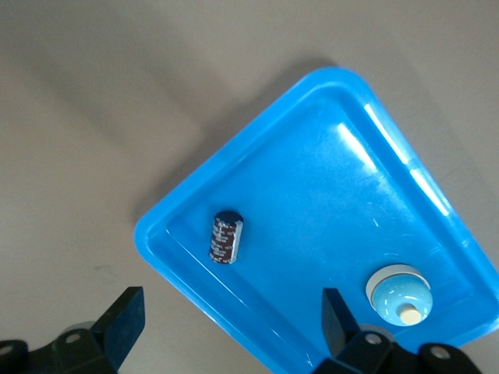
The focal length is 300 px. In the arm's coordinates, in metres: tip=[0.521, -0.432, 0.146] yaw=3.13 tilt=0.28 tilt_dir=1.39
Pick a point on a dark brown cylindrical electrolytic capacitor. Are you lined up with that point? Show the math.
Dark brown cylindrical electrolytic capacitor: at (228, 224)
Going straight down, the gripper lands at: (248, 198)
Error right in the image: about -0.019 m
Error up in the image: about -0.015 m
Image right, in the arm's axes = (cos(yaw), sin(yaw)) = (cos(3.13), sin(3.13)) = (-1.000, 0.012)
Image up, in the arm's axes = (-sin(yaw), cos(yaw)) = (-0.012, -1.000)
Move = error right * image right + error up * image up = -0.019 * (-1.000, 0.012) + (-0.015) * (-0.012, -1.000) = (0.019, 0.015) m
Goal = tip + move = (0.521, -0.432) + (0.019, 0.015) = (0.540, -0.417) m
Length of the move = sqrt(0.019^2 + 0.015^2) = 0.024 m
Lined up (within 0.02 m)? 0.024 >= 0.02, so no
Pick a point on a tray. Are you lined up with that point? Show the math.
Tray: at (333, 194)
Going straight down, the gripper lands at: (248, 198)
Error right in the image: about 0.084 m
Error up in the image: about 0.004 m
Image right, in the arm's axes = (cos(yaw), sin(yaw)) = (cos(3.13), sin(3.13)) = (-1.000, 0.012)
Image up, in the arm's axes = (-sin(yaw), cos(yaw)) = (-0.012, -1.000)
Move = error right * image right + error up * image up = 0.084 * (-1.000, 0.012) + 0.004 * (-0.012, -1.000) = (-0.084, -0.003) m
Goal = tip + move = (0.521, -0.432) + (-0.084, -0.003) = (0.437, -0.435) m
Length of the move = sqrt((-0.084)^2 + (-0.003)^2) = 0.084 m
Lined up (within 0.02 m)? 0.084 >= 0.02, so no
